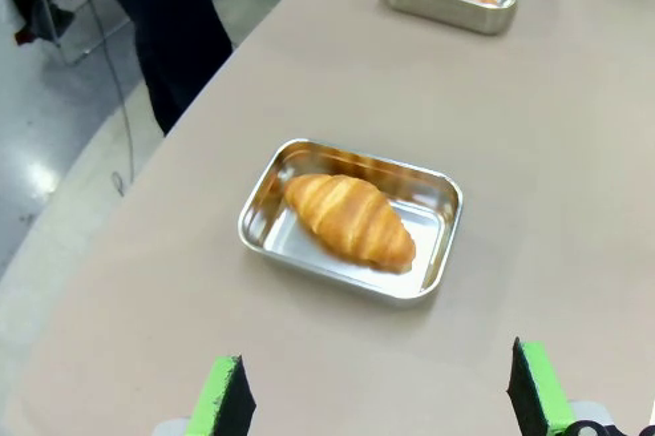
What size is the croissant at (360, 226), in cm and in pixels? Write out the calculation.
Physical size ≈ 13.0 cm
Edge pixels: (308, 174), (404, 270)
Size in pixels = √((404 − 308)² + (270 − 174)²) = 136 px
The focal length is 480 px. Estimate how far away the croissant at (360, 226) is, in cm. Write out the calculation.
Distance from the camera = focal length × physical size ÷ size in pixels = 480 × 13.0 ÷ 136 = 45.9 cm
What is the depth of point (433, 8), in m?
0.608
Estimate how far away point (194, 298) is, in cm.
44.3
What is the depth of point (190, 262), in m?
0.462
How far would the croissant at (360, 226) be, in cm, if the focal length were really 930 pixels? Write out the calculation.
Distance from the camera = focal length × physical size ÷ size in pixels = 930 × 13.0 ÷ 136 = 88.9 cm
